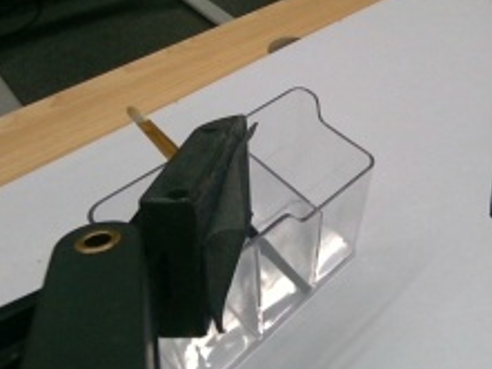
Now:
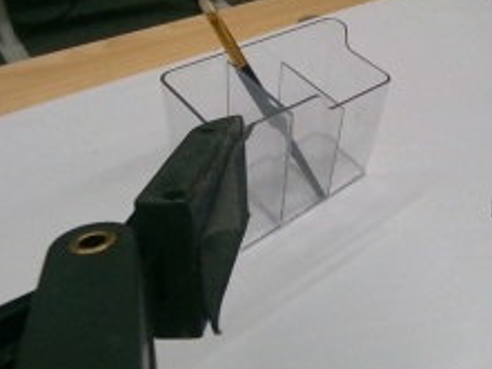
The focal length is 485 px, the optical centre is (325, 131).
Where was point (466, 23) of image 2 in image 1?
[455, 32]
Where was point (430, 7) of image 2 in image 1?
[414, 17]
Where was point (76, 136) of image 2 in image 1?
[17, 240]
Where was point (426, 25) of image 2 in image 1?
[411, 41]
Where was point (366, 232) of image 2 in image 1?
[360, 333]
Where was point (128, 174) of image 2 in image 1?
hidden
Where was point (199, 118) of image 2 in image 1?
hidden
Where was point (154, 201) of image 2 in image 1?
on the gripper
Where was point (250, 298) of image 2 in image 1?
out of view
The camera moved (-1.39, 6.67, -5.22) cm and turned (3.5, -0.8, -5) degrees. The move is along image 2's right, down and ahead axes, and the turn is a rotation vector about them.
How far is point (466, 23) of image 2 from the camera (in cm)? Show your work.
In image 1: (455, 32)
Lens distortion: small
Without the rotation = (455, 32) rotated by (-3.5, 0.8, 5) degrees = (468, 74)
Parallax in y = 74 - 23 = 51 px
Pixels from centre = 74 - 131 = -57 px
Depth = (focal length · move down - pixels from centre · move ahead) / parallax = (485 · 6.67 - (-57) · (-5.22)) / 51 = (3234.95 - 297.54) / 51 = 2937.41 / 51 = 57.6 cm
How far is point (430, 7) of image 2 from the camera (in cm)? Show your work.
In image 1: (414, 17)
Lens distortion: small
Without the rotation = (414, 17) rotated by (-3.5, 0.8, 5) degrees = (428, 56)
Parallax in y = 56 - 7 = 49 px
Pixels from centre = 56 - 131 = -75 px
Depth = (focal length · move down - pixels from centre · move ahead) / parallax = (485 · 6.67 - (-75) · (-5.22)) / 49 = (3234.95 - 391.5) / 49 = 2843.45 / 49 = 58.0 cm
